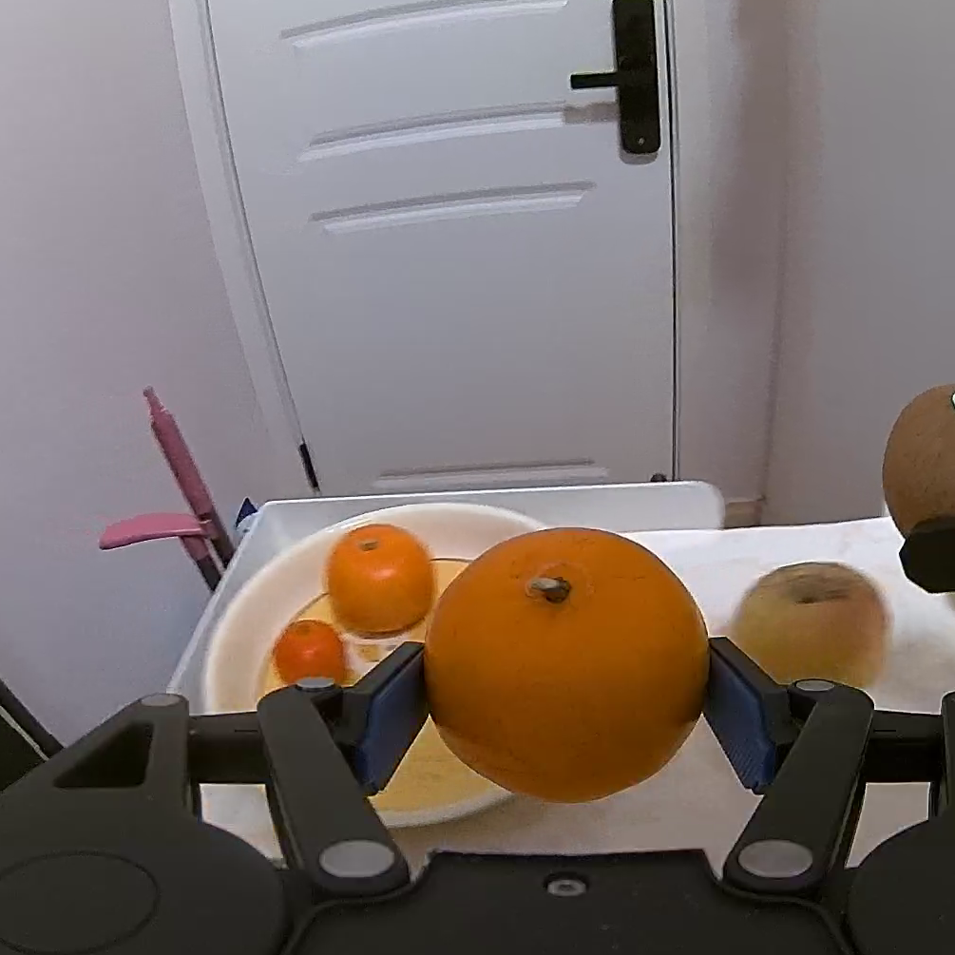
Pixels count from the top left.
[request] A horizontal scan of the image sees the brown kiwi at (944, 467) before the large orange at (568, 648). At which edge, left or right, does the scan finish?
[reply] left
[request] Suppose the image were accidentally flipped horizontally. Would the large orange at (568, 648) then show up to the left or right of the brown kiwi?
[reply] right
